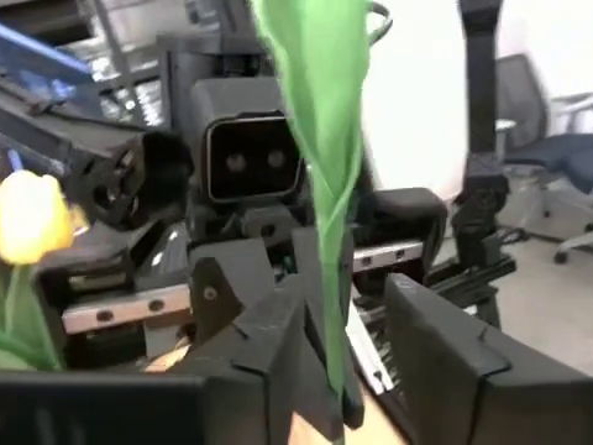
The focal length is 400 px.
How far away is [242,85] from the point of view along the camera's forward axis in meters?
0.190

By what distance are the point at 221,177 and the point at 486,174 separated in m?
0.438

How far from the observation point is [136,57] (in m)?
3.000

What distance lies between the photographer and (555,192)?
8.492 feet

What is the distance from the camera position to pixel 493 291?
21.90 inches

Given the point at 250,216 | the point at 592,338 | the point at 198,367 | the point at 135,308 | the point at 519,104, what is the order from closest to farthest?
the point at 198,367, the point at 135,308, the point at 250,216, the point at 592,338, the point at 519,104

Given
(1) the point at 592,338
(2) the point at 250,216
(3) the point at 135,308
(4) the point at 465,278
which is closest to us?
(3) the point at 135,308

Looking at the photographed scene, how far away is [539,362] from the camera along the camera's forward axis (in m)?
0.060

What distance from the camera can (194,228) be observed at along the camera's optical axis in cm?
18.6

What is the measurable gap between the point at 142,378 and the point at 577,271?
8.049 ft

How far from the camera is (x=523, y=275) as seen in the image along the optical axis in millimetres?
2132

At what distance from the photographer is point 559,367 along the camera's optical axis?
6.0 centimetres

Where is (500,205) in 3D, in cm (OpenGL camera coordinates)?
(27.0, 2.2, -52.5)

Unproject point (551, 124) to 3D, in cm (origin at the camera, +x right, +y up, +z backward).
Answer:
(156.1, 60.2, -242.6)

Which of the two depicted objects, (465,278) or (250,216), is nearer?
(250,216)

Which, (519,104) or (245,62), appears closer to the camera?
(245,62)

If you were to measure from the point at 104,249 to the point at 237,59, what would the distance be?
12.5 centimetres

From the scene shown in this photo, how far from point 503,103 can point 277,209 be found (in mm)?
2762

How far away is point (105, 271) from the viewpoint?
0.159 m

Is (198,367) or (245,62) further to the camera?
(245,62)

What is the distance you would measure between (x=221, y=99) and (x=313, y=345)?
0.110 meters

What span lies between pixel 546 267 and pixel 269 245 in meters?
2.397

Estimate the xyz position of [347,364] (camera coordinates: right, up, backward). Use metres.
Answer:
(0.017, -0.047, -0.133)
